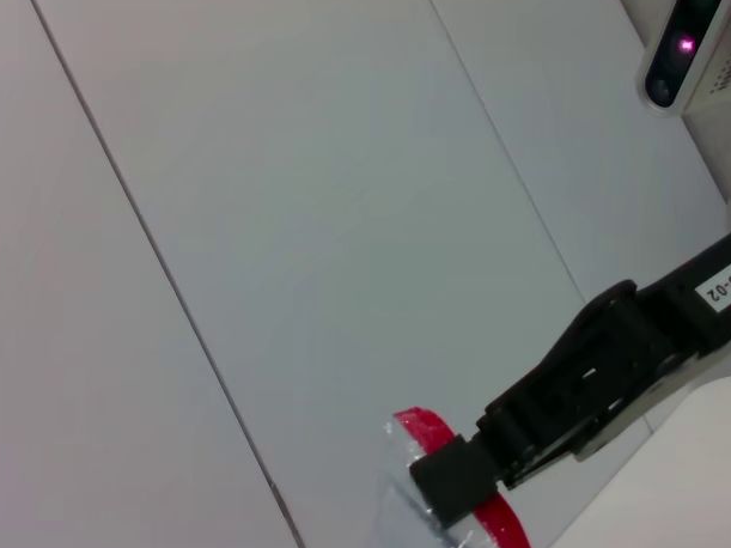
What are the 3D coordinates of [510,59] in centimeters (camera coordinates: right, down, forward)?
(13.6, -20.2, 69.0)

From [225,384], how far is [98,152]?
5.97 inches

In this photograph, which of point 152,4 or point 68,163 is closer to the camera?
point 68,163

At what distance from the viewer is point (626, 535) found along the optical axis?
1.722 feet

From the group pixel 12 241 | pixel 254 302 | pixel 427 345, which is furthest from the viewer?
pixel 427 345

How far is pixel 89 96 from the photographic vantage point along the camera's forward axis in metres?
0.43

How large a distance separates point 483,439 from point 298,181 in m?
0.34

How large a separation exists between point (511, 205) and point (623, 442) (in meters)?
0.22

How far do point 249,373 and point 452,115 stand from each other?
0.987ft

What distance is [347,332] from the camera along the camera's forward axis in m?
0.48

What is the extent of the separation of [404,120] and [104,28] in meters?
0.23

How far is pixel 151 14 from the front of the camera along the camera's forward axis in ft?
1.53

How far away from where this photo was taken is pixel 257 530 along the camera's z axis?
406 millimetres

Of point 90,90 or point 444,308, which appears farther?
point 444,308

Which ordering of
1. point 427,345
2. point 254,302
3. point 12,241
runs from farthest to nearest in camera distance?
1. point 427,345
2. point 254,302
3. point 12,241

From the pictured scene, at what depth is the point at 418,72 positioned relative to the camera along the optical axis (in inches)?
23.76

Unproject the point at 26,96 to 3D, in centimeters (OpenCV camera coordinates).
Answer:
(-18.7, -9.9, 40.7)

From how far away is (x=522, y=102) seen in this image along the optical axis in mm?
680

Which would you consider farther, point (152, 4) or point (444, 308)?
point (444, 308)

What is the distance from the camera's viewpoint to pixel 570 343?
0.18m

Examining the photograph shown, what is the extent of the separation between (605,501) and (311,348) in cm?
28.8

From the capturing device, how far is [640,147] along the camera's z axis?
78.4cm

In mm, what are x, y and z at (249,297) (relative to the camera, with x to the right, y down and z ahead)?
(-71, 14, 447)
